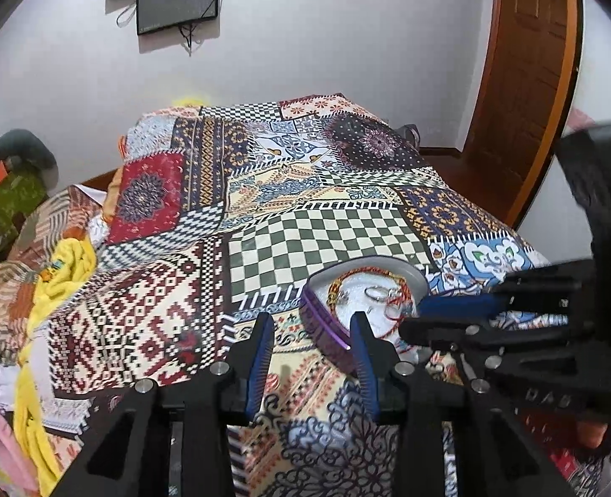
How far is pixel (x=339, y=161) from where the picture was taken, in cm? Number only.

57.2

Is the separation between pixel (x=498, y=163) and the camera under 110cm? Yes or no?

no

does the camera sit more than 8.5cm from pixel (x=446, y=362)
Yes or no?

yes

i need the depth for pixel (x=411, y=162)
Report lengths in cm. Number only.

59.9

